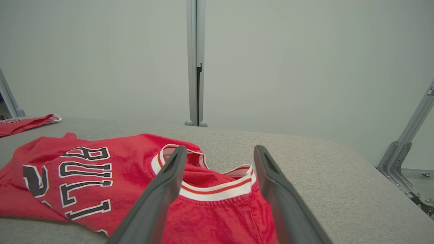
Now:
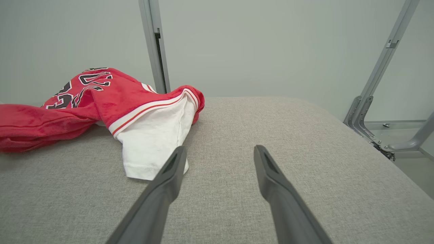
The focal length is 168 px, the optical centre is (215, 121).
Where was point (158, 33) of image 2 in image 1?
[200, 67]
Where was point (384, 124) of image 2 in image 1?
[424, 173]
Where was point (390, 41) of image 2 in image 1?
[431, 89]
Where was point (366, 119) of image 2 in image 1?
[403, 166]
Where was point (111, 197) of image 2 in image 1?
hidden
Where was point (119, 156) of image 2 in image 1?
hidden
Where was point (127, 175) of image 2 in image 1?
hidden
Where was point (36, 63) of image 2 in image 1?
[88, 81]
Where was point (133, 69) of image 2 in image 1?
[170, 95]
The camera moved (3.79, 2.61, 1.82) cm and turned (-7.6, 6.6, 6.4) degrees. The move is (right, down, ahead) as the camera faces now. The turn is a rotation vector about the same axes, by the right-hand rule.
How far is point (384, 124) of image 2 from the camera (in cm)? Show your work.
Same point in image 1: (424, 173)
Lens distortion: too large to triangulate
Depth by eye ≈ 97.2 cm
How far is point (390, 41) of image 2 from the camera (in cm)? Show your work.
Same point in image 1: (431, 89)
Lens distortion: too large to triangulate
Depth by eye ≈ 70.2 cm
